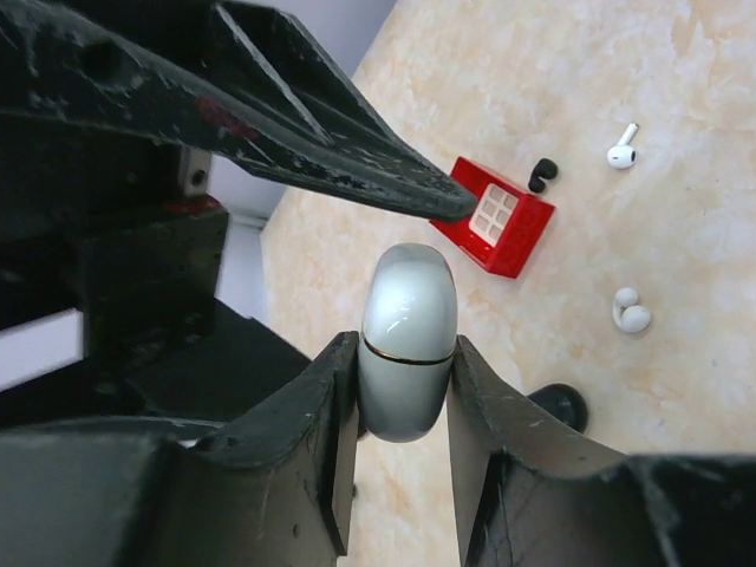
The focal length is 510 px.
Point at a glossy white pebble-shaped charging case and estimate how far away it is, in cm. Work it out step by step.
Position in the image: (409, 318)
Edges: (360, 336), (453, 349)
Apparent size = √((453 - 360)² + (349 - 336)²) = 94 px
Actual size ≈ 2.1 cm
Depth = focal length × actual size / apparent size = 510 × 2.1 / 94 = 11.4 cm
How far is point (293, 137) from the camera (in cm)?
11.1
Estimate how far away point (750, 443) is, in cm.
25.6
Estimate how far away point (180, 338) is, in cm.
16.9
